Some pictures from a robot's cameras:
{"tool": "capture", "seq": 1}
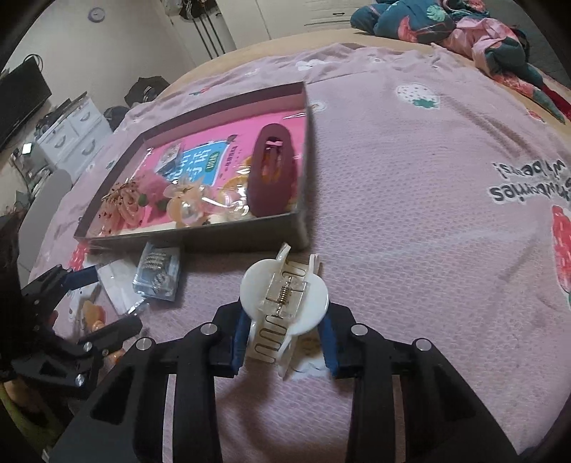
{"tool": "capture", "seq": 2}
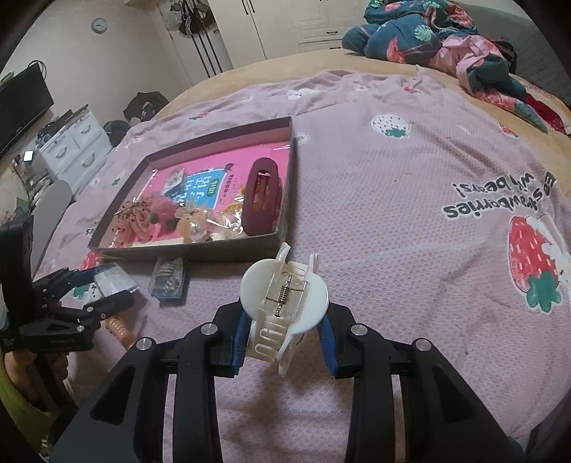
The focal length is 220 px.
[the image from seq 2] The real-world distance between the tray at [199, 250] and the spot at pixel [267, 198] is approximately 8.4 cm.
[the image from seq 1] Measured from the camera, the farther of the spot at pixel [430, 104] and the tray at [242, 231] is the spot at pixel [430, 104].
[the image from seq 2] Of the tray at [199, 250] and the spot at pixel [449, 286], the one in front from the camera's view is the spot at pixel [449, 286].
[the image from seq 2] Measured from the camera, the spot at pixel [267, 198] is 21.9 cm away.
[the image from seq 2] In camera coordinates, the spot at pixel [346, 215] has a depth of 20.4 cm.
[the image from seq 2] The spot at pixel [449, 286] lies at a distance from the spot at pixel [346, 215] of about 11.7 cm.
